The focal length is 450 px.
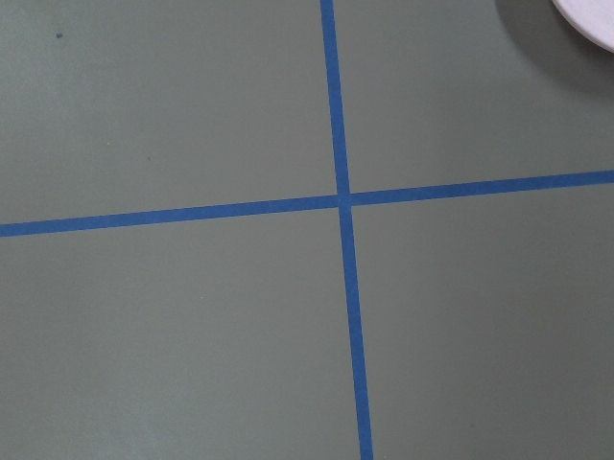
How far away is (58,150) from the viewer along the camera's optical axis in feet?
1.182

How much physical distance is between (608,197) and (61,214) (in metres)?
0.434

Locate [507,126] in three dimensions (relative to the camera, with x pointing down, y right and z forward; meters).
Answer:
(-0.083, 0.157, 0.349)

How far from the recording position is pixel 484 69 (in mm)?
349

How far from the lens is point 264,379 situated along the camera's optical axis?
0.355 metres

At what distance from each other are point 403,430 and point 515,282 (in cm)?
14.7

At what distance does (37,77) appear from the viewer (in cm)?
36.1

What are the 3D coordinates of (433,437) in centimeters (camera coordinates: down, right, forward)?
(16.2, 9.9, 35.1)

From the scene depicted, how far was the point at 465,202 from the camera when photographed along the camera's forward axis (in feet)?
1.148

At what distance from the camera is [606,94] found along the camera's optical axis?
346 mm

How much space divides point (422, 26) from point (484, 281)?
207 mm

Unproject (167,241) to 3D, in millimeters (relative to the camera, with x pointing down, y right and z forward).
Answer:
(8, -112, 358)

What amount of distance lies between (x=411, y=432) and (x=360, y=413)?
4.3 centimetres

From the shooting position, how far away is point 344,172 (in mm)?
353

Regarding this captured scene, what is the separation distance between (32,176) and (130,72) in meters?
0.117

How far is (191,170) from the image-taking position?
357mm

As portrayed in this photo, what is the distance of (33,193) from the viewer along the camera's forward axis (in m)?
0.361

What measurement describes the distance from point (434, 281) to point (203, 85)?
24.0cm
